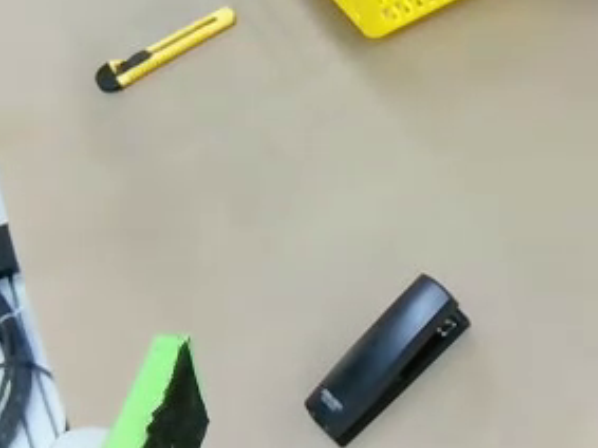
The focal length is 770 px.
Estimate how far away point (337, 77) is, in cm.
65.4
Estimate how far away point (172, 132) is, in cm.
63.9
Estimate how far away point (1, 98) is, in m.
0.696
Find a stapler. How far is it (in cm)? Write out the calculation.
Position in the image: (387, 358)
Opposite edges: (320, 424), (450, 294)
Size in the image = √((450 − 320)² + (424 − 294)²) = 184 px
Physical size ≈ 11.3 cm
Distance = focal length × physical size / size in the image = 770 × 11.3 / 184 = 47.3 cm
